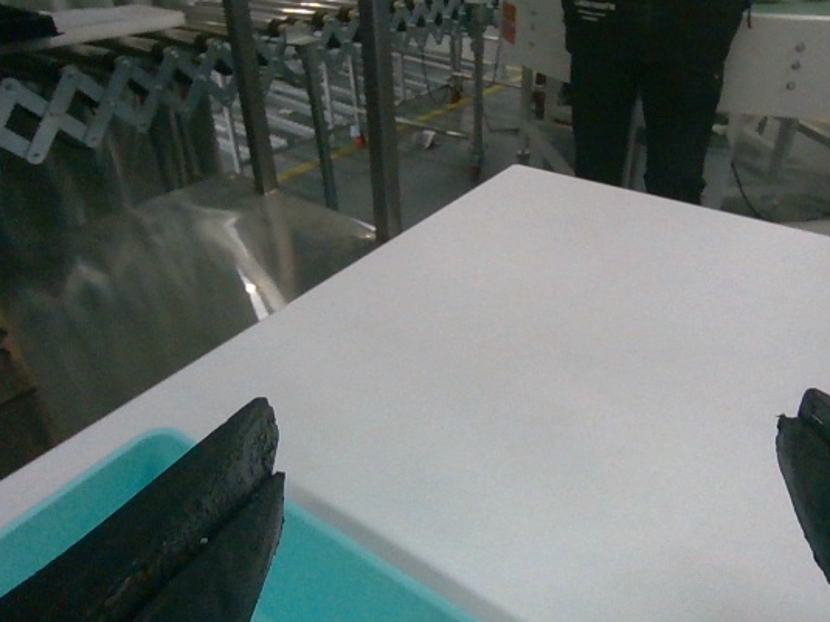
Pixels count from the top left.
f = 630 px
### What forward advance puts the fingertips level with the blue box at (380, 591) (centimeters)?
Roughly 7.7 centimeters

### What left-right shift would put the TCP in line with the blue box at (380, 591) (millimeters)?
49 millimeters to the left

